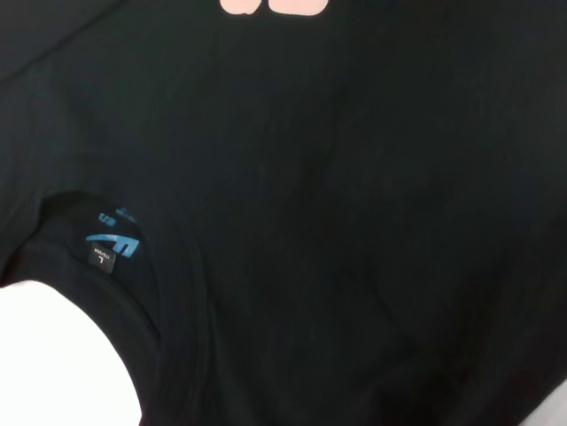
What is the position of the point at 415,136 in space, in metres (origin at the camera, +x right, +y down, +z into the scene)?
(0.053, -0.033, 0.225)

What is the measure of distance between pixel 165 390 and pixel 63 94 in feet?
0.67

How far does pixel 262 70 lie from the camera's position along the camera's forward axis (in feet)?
0.90

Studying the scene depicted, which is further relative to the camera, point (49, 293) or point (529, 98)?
point (49, 293)

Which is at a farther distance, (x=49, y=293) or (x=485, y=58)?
(x=49, y=293)

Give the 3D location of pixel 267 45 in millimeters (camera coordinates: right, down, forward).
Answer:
(-11, -86, 274)

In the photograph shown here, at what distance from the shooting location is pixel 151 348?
28.0 cm

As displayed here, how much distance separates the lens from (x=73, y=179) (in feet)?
1.09

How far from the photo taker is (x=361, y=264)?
0.23 m

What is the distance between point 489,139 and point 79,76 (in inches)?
10.31

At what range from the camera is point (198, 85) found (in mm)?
295

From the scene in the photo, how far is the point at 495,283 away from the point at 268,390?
0.11 meters

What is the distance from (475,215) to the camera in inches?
8.17

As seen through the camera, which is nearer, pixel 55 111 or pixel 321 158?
pixel 321 158

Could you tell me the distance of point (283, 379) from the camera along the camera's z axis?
239 millimetres

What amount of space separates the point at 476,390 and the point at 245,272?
0.372 feet

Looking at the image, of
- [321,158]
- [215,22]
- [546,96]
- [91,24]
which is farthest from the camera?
[91,24]

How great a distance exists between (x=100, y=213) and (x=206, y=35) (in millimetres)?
119

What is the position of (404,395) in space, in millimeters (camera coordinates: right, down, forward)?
(46, 71, 212)

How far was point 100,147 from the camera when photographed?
0.33 metres

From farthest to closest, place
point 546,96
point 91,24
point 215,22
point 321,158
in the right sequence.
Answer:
point 91,24 > point 215,22 > point 321,158 > point 546,96

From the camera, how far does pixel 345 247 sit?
0.765 ft

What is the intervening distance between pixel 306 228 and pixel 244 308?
0.161ft
